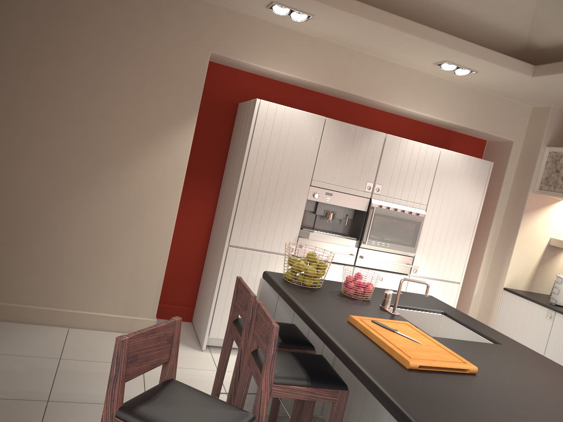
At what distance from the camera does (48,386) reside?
3231mm

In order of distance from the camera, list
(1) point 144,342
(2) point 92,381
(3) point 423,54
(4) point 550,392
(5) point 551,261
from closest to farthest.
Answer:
(1) point 144,342 < (4) point 550,392 < (2) point 92,381 < (3) point 423,54 < (5) point 551,261

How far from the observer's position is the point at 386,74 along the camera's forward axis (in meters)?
4.79

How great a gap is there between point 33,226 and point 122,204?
0.72 meters

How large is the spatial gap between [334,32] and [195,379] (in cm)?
314

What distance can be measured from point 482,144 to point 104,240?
4322 millimetres

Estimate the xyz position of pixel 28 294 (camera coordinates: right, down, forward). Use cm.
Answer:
(-213, 73, 410)

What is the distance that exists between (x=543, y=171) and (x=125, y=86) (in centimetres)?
426

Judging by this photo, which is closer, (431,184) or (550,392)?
(550,392)

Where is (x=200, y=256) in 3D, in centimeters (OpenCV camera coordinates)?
(-82, 49, 494)

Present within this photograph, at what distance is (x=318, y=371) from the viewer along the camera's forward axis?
8.16 ft

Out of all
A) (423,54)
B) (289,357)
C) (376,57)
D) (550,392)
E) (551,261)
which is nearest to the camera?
(550,392)

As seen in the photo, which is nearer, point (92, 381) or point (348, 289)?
point (348, 289)

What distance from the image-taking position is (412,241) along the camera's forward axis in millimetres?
4780

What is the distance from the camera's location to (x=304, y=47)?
4499 millimetres

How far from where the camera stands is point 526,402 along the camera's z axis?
2.01 meters

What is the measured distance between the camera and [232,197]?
14.1 ft

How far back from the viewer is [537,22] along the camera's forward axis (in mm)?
3965

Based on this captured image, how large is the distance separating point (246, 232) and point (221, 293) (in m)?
0.59

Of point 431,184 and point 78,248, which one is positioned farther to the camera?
point 431,184

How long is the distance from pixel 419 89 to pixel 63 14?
331 centimetres

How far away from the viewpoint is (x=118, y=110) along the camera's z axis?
410 centimetres

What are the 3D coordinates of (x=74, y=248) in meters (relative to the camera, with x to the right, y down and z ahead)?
(-1.76, 0.35, 4.15)
